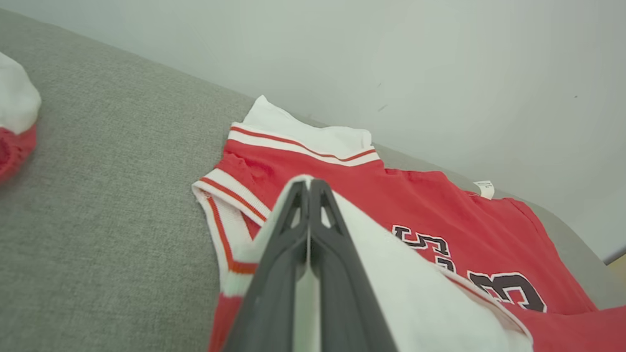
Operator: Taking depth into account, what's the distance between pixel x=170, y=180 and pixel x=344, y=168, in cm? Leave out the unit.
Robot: 15.4
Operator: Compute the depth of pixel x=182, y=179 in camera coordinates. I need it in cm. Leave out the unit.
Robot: 18.4
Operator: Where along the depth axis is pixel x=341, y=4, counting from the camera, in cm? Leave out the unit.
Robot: 42.5
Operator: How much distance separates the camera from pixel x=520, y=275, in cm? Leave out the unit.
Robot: 28.8
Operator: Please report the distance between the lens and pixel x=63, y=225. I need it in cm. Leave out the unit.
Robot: 13.1
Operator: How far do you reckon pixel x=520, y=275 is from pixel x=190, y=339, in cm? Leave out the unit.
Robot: 29.3
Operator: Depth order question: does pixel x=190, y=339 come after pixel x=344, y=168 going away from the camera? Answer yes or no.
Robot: No
